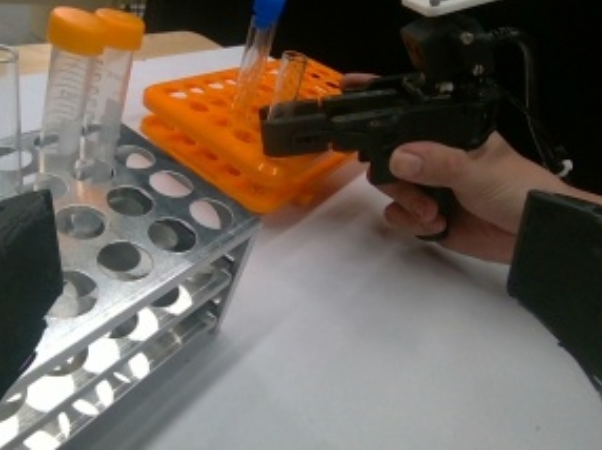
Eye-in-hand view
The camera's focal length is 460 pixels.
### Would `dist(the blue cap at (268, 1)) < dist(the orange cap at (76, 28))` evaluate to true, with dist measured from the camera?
no

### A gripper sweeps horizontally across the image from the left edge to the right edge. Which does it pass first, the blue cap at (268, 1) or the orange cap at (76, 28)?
the orange cap

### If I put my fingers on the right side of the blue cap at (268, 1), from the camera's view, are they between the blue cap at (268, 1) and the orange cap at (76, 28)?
no

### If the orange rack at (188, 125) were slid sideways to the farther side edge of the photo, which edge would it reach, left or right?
right

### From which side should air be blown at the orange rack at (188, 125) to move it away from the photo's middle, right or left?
right

